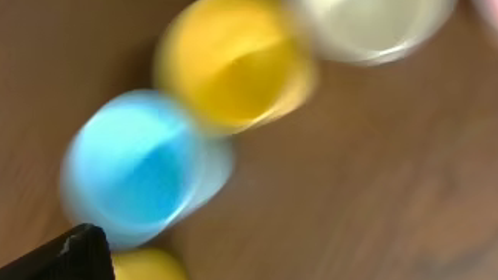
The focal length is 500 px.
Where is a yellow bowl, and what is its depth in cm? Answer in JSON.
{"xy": [235, 68], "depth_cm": 29.7}
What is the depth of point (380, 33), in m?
0.31
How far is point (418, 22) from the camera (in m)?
0.30
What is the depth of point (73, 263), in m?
0.08
